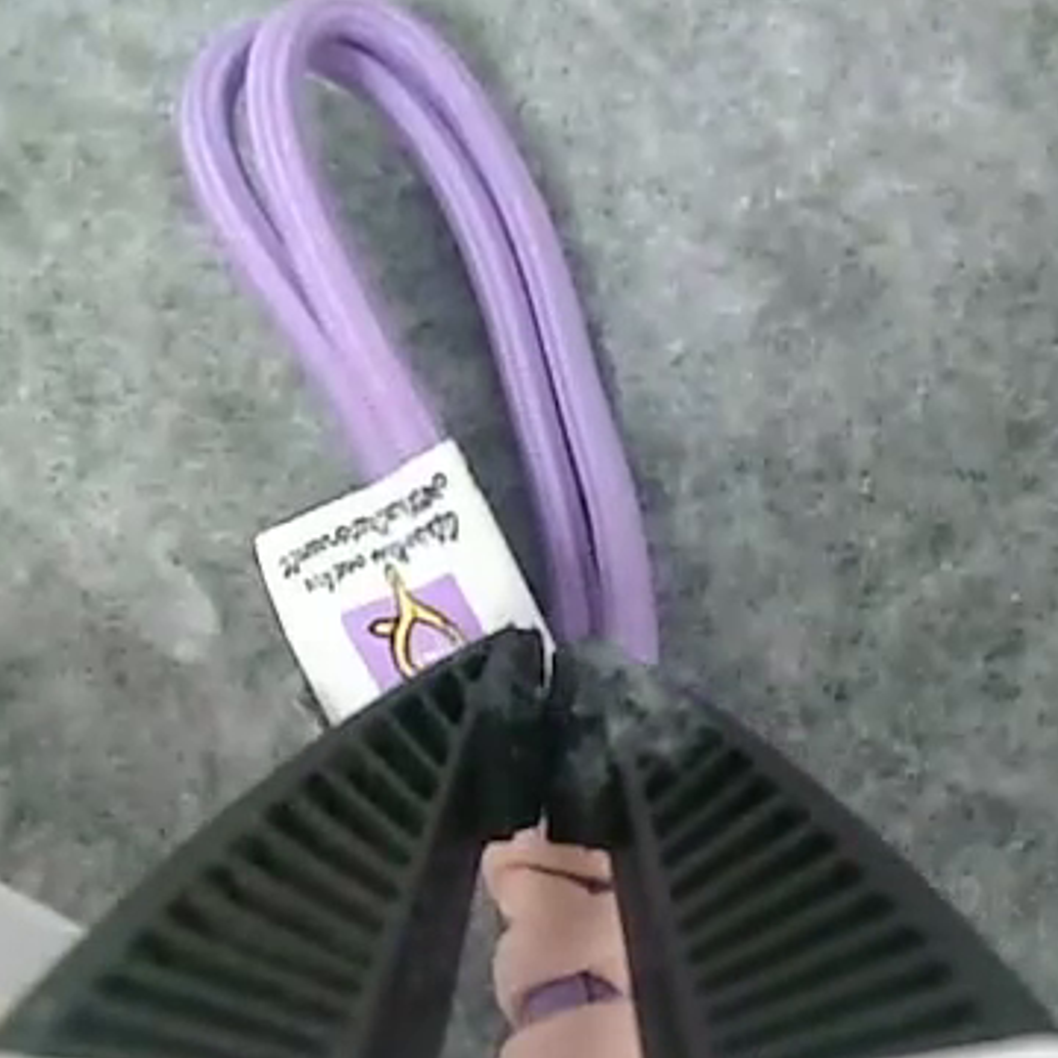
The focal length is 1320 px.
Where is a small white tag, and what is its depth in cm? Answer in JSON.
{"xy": [398, 571], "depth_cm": 13.6}
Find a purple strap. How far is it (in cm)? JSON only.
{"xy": [248, 121], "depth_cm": 13.3}
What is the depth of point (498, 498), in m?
0.143
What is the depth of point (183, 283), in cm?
14.8
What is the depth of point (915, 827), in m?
0.133
